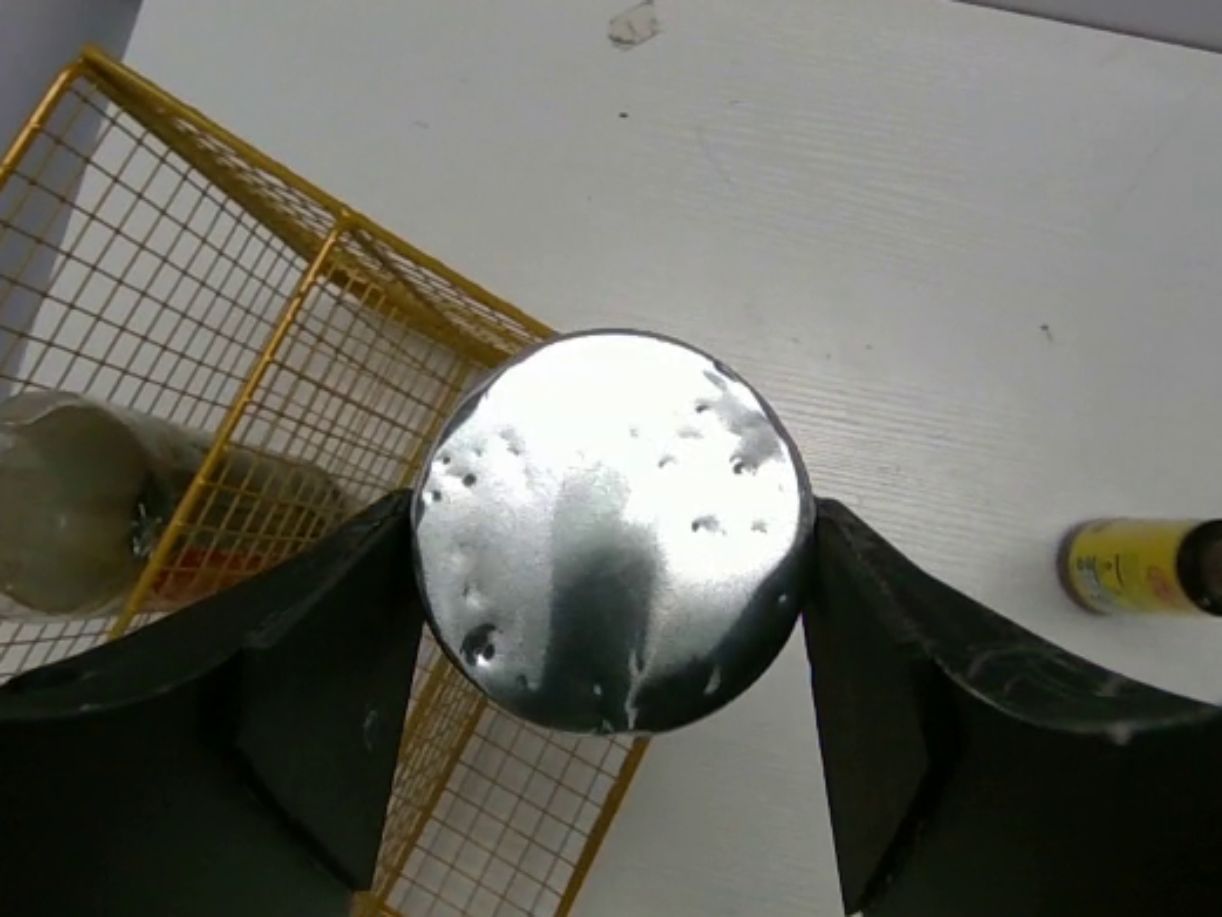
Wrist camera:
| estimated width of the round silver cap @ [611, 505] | 2.2 inches |
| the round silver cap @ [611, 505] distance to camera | 5.0 inches |
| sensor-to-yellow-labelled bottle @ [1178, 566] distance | 13.4 inches |
